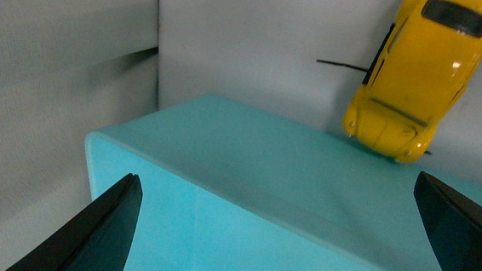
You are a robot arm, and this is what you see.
- Distance from the jaw tips to the turquoise bin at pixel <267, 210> along the approach axis?
- 1.7 cm.
- which way in the cam pic up or down so the jaws face the turquoise bin
- Down.
- I need to know whether the toy at pixel <455, 14> is less than 5 cm from the hand's fingertips. True or false?
- False.
